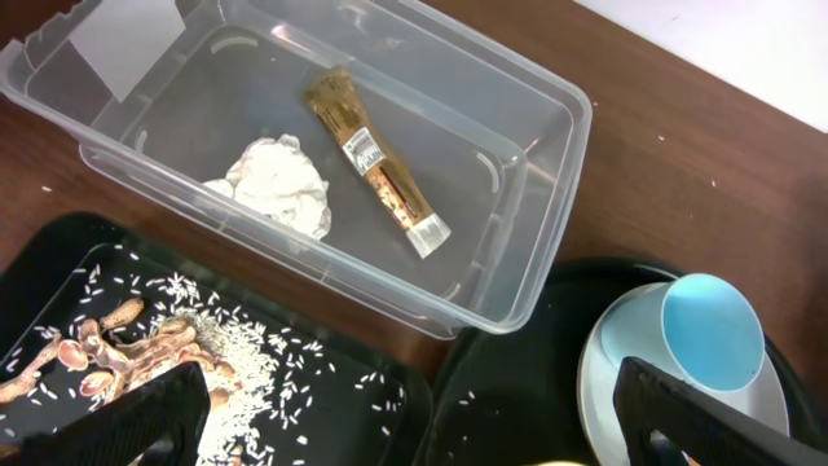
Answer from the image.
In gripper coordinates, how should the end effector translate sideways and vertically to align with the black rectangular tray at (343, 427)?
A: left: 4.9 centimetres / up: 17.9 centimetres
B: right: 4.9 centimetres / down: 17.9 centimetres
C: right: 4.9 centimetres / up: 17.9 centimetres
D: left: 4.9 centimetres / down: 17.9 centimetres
D
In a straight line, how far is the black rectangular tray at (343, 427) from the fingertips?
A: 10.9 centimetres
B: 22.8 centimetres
B
